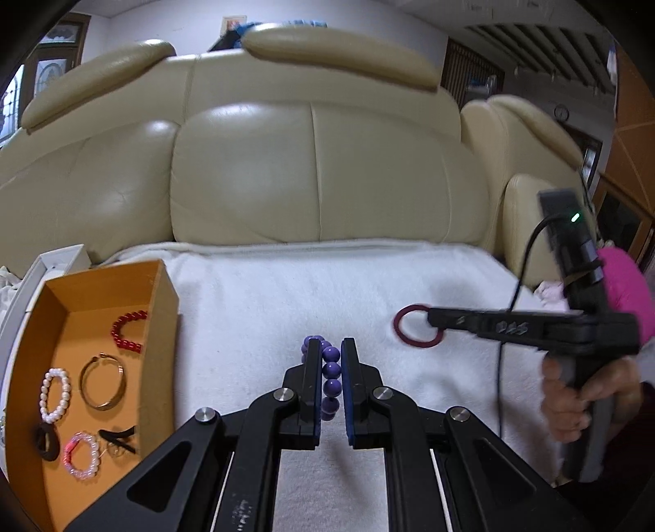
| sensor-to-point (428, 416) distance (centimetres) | 7.0 |
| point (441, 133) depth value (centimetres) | 48.6 |
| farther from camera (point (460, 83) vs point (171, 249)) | point (460, 83) |
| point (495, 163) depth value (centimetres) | 50.7 |
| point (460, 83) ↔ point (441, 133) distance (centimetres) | 451.0 |
